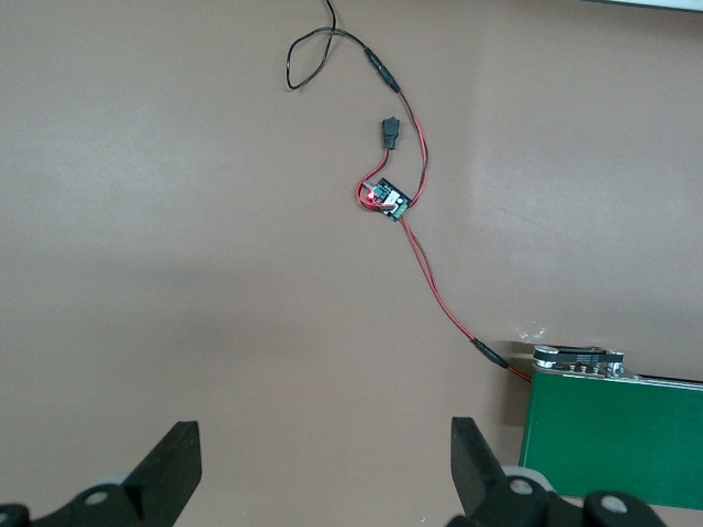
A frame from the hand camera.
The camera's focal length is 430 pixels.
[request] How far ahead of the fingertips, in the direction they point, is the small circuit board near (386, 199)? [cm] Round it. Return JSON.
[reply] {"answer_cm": 39}
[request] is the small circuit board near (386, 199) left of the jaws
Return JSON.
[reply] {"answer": false}
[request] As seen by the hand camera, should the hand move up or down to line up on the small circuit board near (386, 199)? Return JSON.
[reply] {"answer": "up"}
